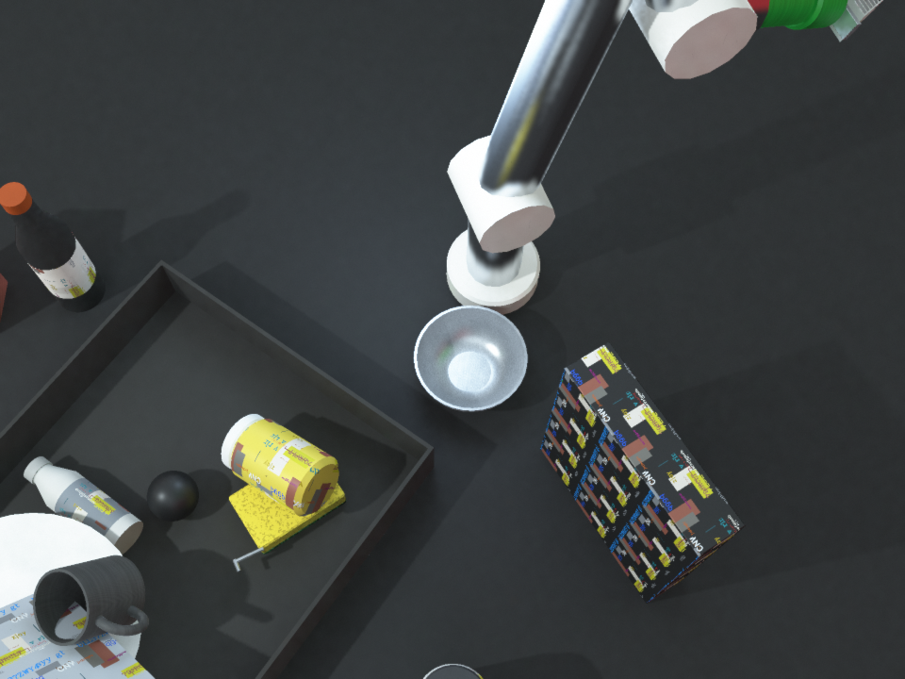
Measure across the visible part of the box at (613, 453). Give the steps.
Actual size ≈ 21.6 cm
Edges: (560, 381), (697, 567)
Size in pixels = √((697 − 560)² + (567 − 381)²) = 231 px
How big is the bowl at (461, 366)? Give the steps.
Actual size ≈ 13.0 cm
Edges: (432, 396), (508, 319)
Size in pixels = √((508 − 432)² + (396 − 319)²) = 108 px
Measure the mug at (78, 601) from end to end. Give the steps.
Actual size ≈ 10.8 cm
Edges: (33, 609), (144, 591)
Size in pixels = √((144 − 33)² + (609 − 591)²) = 112 px
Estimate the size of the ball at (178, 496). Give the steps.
Actual size ≈ 5.5 cm
Edges: (147, 496), (198, 496)
Size in pixels = 198 − 147 = 51 px
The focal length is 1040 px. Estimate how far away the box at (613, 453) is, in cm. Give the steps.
Depth = focal length × actual size ÷ size in pixels = 1040 × 21.6 ÷ 231 = 97.2 cm
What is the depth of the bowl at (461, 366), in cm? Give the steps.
Depth = focal length × actual size ÷ size in pixels = 1040 × 13.0 ÷ 108 = 125.2 cm
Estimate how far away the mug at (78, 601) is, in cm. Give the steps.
Depth = focal length × actual size ÷ size in pixels = 1040 × 10.8 ÷ 112 = 100.3 cm
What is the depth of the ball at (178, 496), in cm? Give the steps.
Depth = focal length × actual size ÷ size in pixels = 1040 × 5.5 ÷ 51 = 112.2 cm
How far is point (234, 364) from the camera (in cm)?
126.9
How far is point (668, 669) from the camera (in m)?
1.138
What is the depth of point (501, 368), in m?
1.267
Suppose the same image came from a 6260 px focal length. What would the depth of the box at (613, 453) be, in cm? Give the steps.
Depth = focal length × actual size ÷ size in pixels = 6260 × 21.6 ÷ 231 = 585.4 cm
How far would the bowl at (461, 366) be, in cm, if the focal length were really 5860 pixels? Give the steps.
Depth = focal length × actual size ÷ size in pixels = 5860 × 13.0 ÷ 108 = 705.4 cm
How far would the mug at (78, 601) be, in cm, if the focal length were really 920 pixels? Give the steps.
Depth = focal length × actual size ÷ size in pixels = 920 × 10.8 ÷ 112 = 88.7 cm
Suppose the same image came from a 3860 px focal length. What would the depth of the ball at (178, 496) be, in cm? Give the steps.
Depth = focal length × actual size ÷ size in pixels = 3860 × 5.5 ÷ 51 = 416.3 cm
